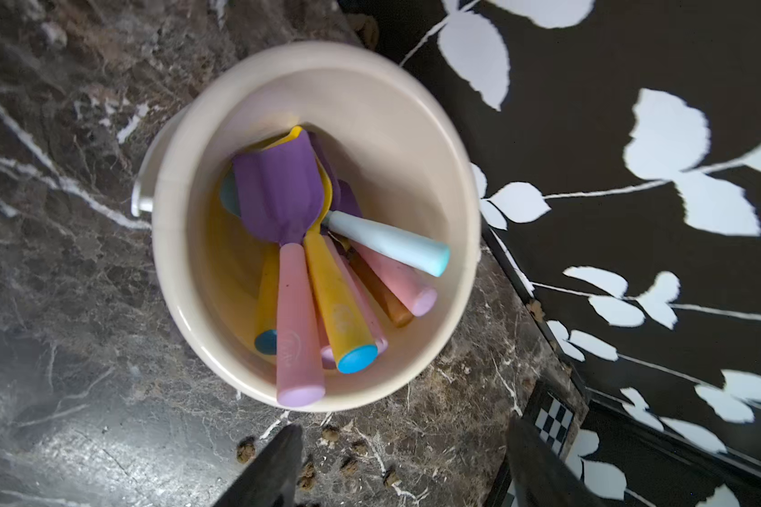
**is the pink handle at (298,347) more than 10 mm across
A) Yes B) No**
A)

**So if the bucket at (331,87) were to go to where the pink handle at (298,347) is, what's that move in the camera's left/right, up/down and forward/back?
A) left by 12 mm / down by 153 mm / back by 29 mm B) left by 12 mm / up by 153 mm / back by 29 mm**
A)

